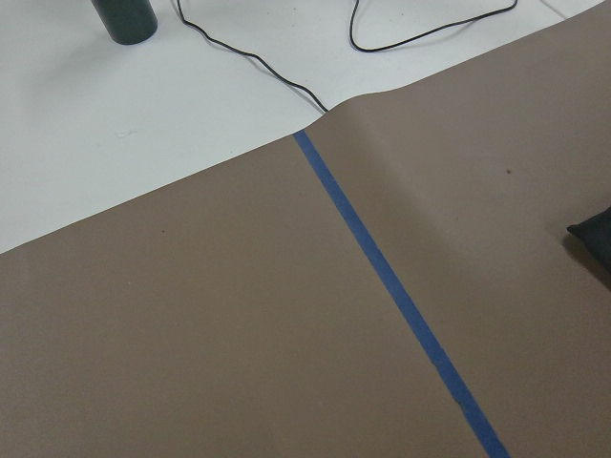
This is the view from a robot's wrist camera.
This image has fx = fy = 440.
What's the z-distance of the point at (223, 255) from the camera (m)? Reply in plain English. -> The range from the camera to the point at (223, 255) is 0.321 m.
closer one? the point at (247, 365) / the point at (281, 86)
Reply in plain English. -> For the point at (247, 365) versus the point at (281, 86), closer to the camera is the point at (247, 365).
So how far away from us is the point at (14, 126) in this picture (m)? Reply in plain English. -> The estimated depth of the point at (14, 126) from the camera is 0.571 m.
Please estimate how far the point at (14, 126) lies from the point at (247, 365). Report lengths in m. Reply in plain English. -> The real-world distance between the point at (14, 126) and the point at (247, 365) is approximately 0.499 m.
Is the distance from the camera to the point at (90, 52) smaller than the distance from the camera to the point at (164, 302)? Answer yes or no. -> no
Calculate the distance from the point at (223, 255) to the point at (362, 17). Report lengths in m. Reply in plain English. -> The real-world distance between the point at (223, 255) and the point at (362, 17) is approximately 0.448 m.
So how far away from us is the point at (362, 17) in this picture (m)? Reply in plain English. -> In camera coordinates, the point at (362, 17) has a depth of 0.611 m.
